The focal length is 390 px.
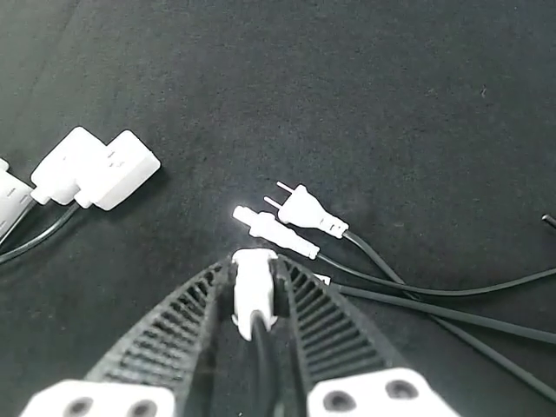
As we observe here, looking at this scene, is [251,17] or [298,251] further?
[251,17]

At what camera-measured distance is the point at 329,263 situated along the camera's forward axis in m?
0.214

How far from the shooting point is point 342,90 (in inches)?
9.84

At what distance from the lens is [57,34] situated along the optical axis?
29.2 centimetres

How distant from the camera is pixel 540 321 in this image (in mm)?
193

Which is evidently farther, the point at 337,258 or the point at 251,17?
the point at 251,17

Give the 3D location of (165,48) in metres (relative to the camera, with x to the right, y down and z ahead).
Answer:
(-0.086, -0.113, 0.277)

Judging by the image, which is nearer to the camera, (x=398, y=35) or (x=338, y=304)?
(x=338, y=304)

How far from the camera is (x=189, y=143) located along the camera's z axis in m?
0.249

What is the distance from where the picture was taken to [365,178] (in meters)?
0.229

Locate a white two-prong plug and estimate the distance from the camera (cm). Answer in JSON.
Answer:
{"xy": [254, 287], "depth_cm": 11.7}

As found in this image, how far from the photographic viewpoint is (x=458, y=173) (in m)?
0.223

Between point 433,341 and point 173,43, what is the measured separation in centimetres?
25.3

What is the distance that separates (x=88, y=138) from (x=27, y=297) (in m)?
0.099

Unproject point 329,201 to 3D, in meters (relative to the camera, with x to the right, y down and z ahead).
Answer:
(0.025, -0.004, 0.227)

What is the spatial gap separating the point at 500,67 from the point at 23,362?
32.6 centimetres

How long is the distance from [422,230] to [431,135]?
5.9 centimetres

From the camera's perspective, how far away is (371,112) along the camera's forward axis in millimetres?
242
